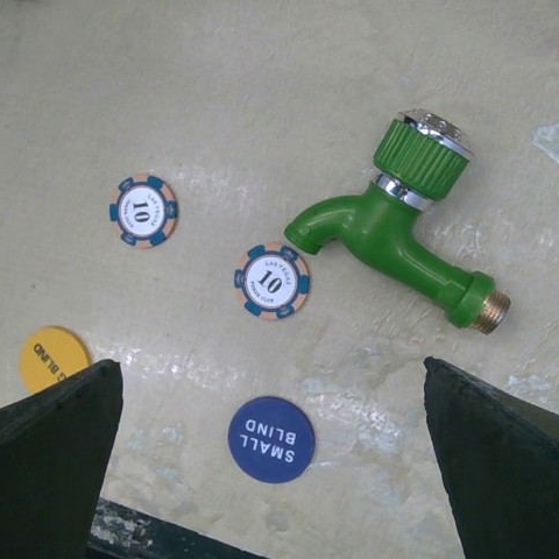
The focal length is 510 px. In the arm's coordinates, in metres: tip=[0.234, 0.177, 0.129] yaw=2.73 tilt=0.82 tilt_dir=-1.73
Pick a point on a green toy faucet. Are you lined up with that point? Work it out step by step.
Green toy faucet: at (423, 156)
Spot straight below the gripper: (331, 330)
Offset right in the image ≈ 0.044 m
Offset up in the image ≈ 0.078 m
Image right, in the arm's axes = (cos(yaw), sin(yaw)) = (cos(2.73), sin(2.73)) = (-0.916, 0.400)
Image up, in the arm's axes = (-sin(yaw), cos(yaw)) = (-0.400, -0.916)
Move = offset right × image right + offset up × image up = 0.044 × (-0.916, 0.400) + 0.078 × (-0.400, -0.916) = (-0.072, -0.054) m
New position = tip + move = (0.234, 0.177) + (-0.072, -0.054) = (0.162, 0.123) m
Distance to move = √((-0.072)² + (-0.054)²) = 0.090 m
Lined up (within 0.02 m)? 0.090 ≥ 0.02, so no
